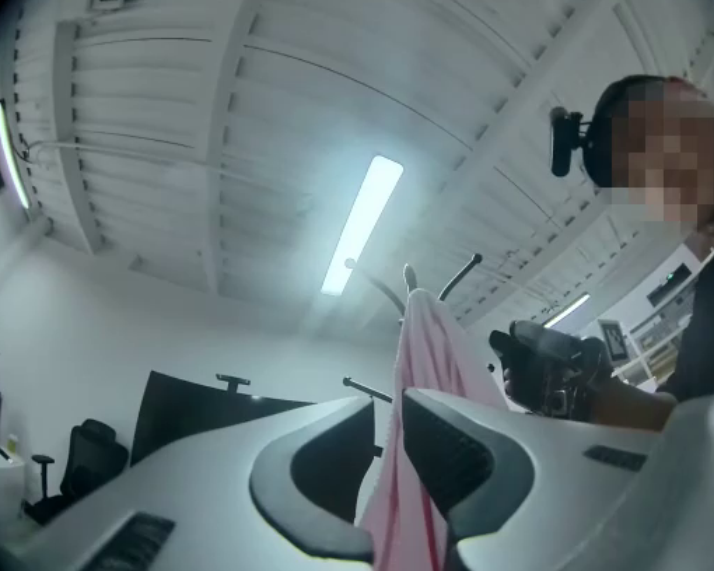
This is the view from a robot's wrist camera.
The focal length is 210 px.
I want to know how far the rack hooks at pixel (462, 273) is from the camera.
Looks like 40.3 centimetres.
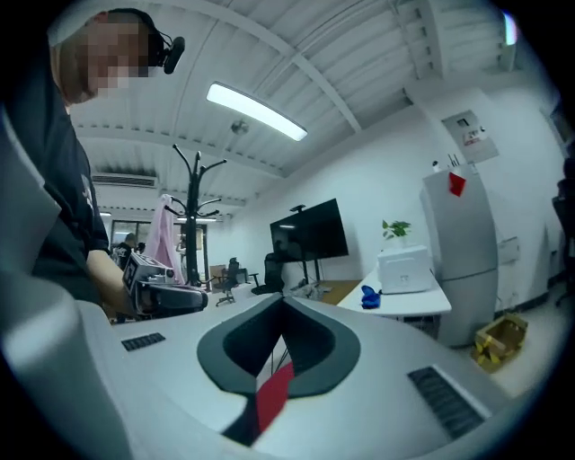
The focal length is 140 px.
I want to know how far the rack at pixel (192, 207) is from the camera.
Looks like 57.2 centimetres.
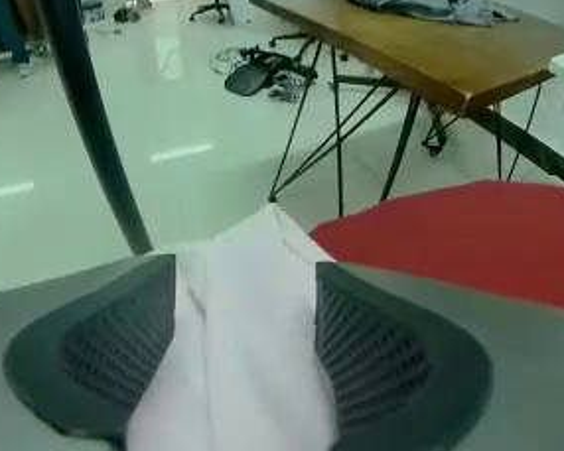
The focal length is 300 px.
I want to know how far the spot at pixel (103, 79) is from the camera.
Looks like 172.9 centimetres.
